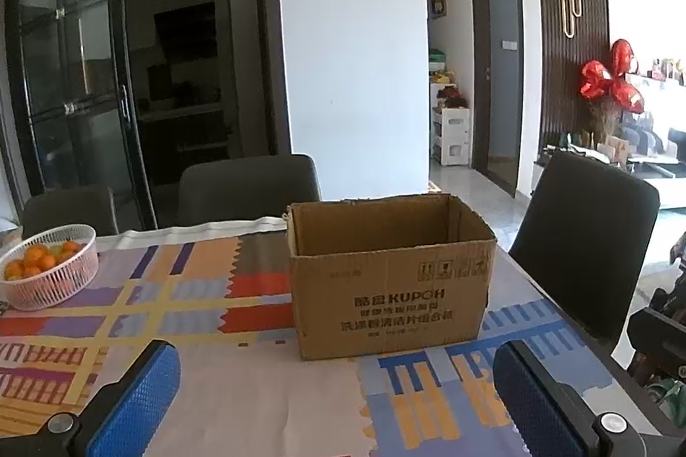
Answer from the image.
> in the image, relative to the cardboard box at <394, 273>, is the white basket at <46, 290> left or right?
Left
> With the gripper camera view in mind, would the cardboard box at <394, 273> be narrower than 120mm? (yes/no)
No
